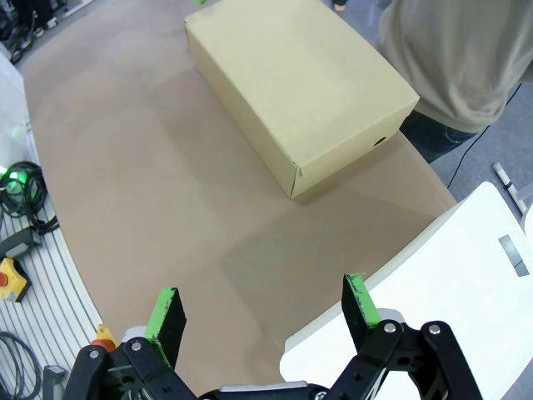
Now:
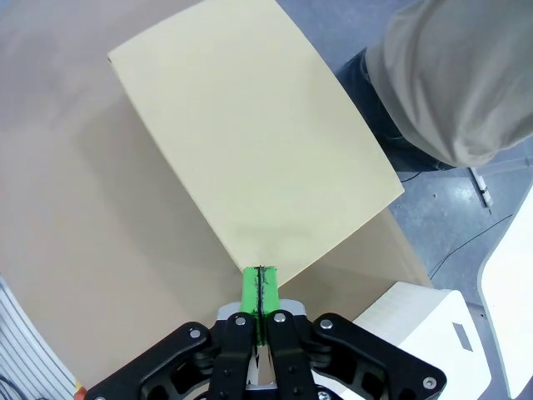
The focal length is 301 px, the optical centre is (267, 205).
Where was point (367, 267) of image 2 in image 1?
[403, 201]
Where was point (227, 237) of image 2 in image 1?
[269, 119]
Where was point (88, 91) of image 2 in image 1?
[161, 65]
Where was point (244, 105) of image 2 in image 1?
[283, 43]
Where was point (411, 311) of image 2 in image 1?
[449, 213]
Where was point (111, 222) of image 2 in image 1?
[168, 153]
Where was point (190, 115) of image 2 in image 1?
[243, 48]
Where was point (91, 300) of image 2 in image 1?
[136, 221]
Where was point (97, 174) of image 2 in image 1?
[162, 118]
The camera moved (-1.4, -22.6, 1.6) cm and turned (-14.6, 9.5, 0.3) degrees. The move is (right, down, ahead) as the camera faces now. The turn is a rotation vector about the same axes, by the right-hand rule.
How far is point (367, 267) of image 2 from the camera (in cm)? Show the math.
Same point in image 1: (403, 201)
Lens distortion: too large to triangulate
Depth ≈ 45.5 cm
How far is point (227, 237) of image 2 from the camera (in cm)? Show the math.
Same point in image 1: (269, 119)
Lens distortion: small
Without the rotation = (269, 119) rotated by (14.6, -9.5, -0.3) degrees = (215, 25)
Parallax in y = 25 - 237 = -212 px
Pixels from centre = 25 - 205 = -180 px
Depth = (focal length · move down - pixels from centre · move ahead) / parallax = (301 · (-22.6) - (-180) · 1.6) / (-212) = (-6802.6 - (-288)) / (-212) = -6514.6 / (-212) = 30.7 cm
